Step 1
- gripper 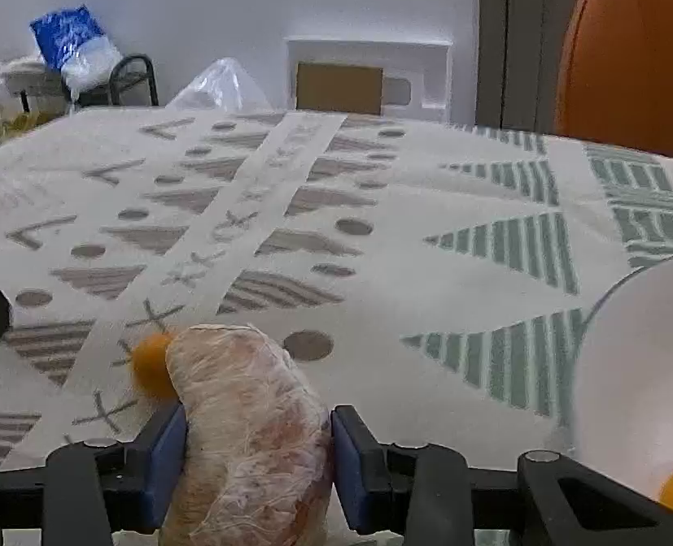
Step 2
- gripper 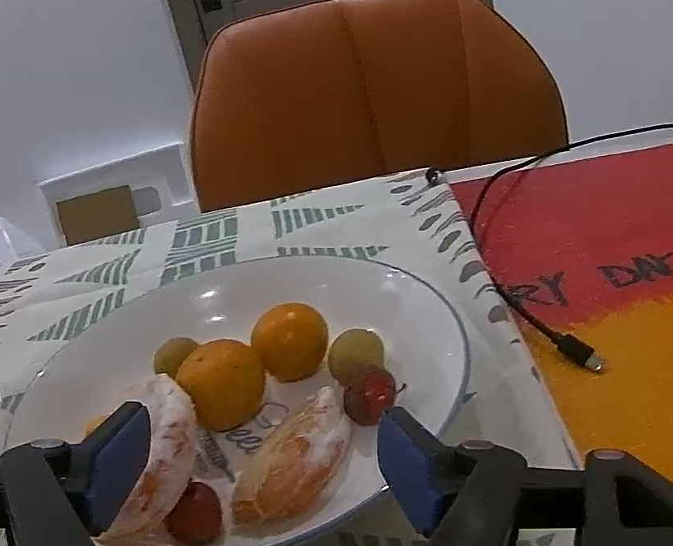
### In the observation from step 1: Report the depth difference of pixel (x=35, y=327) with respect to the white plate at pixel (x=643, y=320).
0.038m.

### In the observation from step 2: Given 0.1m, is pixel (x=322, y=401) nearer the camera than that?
No.

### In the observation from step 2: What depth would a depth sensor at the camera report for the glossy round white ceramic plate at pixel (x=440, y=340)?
0.258m.

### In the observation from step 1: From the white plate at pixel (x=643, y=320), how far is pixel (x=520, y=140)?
0.242m.

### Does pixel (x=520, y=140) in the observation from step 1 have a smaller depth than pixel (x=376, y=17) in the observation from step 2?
Yes.

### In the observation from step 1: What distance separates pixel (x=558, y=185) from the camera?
0.345m.

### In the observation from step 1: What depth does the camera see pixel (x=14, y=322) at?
0.236m.

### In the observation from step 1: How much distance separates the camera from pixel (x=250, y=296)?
0.251m.

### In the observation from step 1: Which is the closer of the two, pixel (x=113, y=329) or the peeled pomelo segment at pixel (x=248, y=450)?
The peeled pomelo segment at pixel (x=248, y=450).

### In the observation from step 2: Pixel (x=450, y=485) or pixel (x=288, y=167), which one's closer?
Pixel (x=450, y=485).

